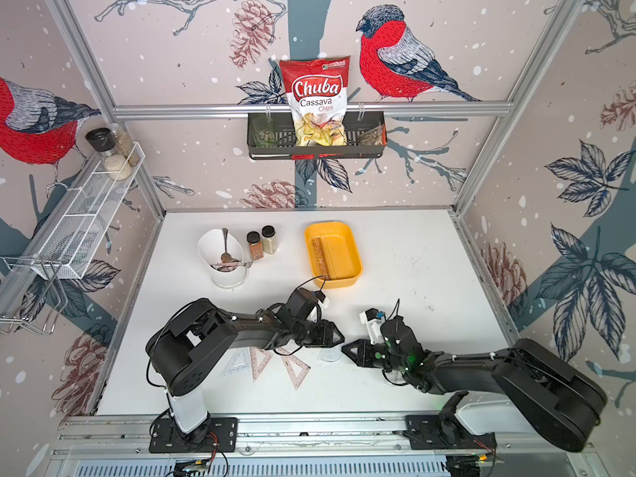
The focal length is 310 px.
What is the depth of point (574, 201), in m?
0.76
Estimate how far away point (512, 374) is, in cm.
46.0
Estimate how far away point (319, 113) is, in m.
0.86
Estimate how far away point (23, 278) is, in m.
0.62
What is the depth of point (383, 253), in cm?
108.3
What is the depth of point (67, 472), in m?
0.71
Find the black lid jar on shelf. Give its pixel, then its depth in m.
(102, 140), 0.786 m
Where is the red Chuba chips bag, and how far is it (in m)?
(316, 89), 0.818 m
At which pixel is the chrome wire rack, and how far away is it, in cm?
(17, 292), 59.7 cm
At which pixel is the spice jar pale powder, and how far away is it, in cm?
(269, 240), 103.8 cm
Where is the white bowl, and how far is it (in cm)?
(210, 243), 91.6 cm
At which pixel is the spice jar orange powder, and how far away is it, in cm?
(256, 247), 104.0 cm
